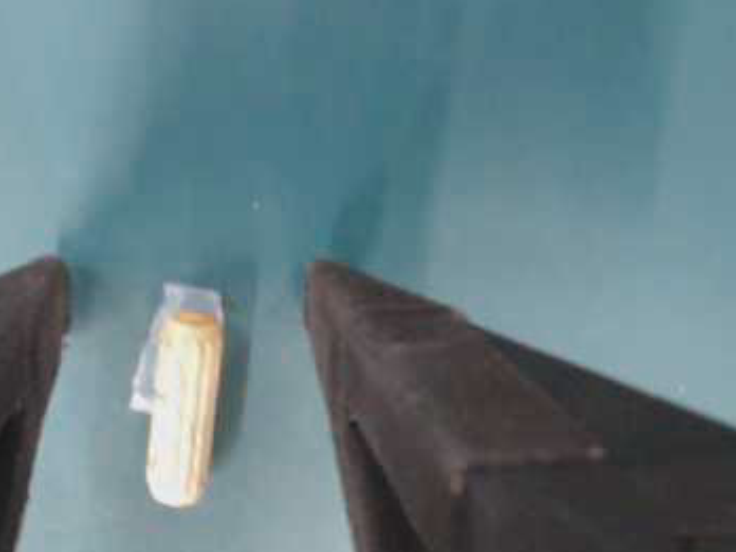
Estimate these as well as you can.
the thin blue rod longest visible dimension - Not found
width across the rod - 0.013 m
